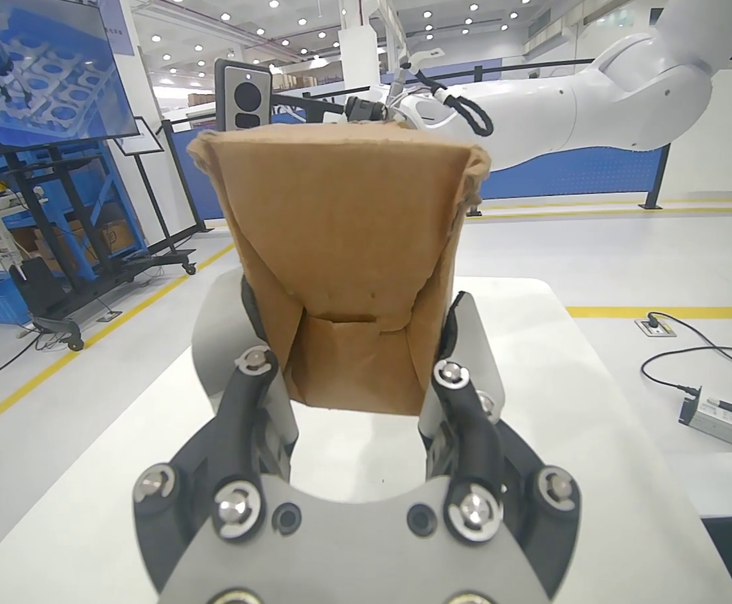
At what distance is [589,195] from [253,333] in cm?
367.7

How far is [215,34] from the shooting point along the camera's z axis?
435.9cm

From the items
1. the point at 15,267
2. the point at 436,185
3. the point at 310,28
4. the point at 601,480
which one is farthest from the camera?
the point at 310,28

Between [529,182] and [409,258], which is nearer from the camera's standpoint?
[409,258]

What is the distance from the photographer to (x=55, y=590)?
21.2cm

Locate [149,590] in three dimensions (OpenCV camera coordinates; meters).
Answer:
(-0.163, 0.218, 0.218)

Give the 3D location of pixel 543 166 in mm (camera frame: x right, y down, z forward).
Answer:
(1487, -1133, 2616)

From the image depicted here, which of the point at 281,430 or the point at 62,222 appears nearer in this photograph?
the point at 281,430

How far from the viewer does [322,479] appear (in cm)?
29.7

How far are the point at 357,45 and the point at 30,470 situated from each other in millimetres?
4875

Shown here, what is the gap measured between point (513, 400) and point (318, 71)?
20.809 feet

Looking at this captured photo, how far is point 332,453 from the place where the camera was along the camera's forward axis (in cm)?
31.9

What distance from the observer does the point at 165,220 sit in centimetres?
300.3

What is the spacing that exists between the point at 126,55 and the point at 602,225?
412.1 cm

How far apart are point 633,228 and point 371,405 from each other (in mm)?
2889

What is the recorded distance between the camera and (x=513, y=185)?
277.6 centimetres

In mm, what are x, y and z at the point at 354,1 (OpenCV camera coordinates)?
(-134, -3722, 3685)

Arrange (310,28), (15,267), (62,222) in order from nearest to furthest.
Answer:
(15,267) → (62,222) → (310,28)

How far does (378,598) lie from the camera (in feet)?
0.157

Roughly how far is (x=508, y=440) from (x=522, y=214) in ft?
10.264

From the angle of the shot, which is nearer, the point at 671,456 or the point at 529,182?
the point at 671,456

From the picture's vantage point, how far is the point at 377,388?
0.120 metres

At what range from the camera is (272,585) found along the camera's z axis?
48mm
